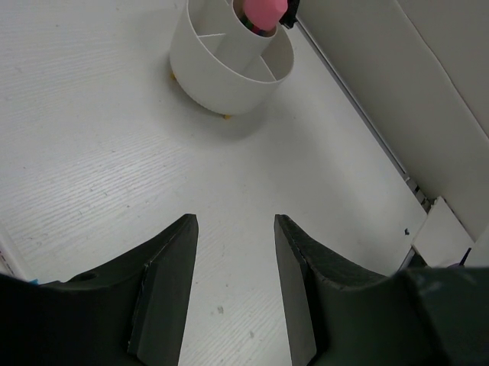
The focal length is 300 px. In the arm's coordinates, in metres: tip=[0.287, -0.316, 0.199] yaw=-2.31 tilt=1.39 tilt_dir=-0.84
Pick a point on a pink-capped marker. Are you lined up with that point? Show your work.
Pink-capped marker: at (263, 13)
Where the gripper would land, going straight down: (149, 278)
Offset right in the image: about 0.049 m
Offset up in the image: about 0.255 m
Image right, in the arm's axes = (cos(yaw), sin(yaw)) = (cos(-2.31), sin(-2.31)) = (-0.674, -0.739)
Image up, in the arm's axes = (-sin(yaw), cos(yaw)) = (0.739, -0.674)
Move = offset right * image right + offset up * image up = 0.049 * (-0.674, -0.739) + 0.255 * (0.739, -0.674) = (0.155, -0.208) m
New position = tip + move = (0.287, -0.316) + (0.155, -0.208) = (0.442, -0.524) m
Distance to move = sqrt(0.155^2 + (-0.208)^2) = 0.259 m
Lined up (within 0.02 m)? 0.259 >= 0.02, so no
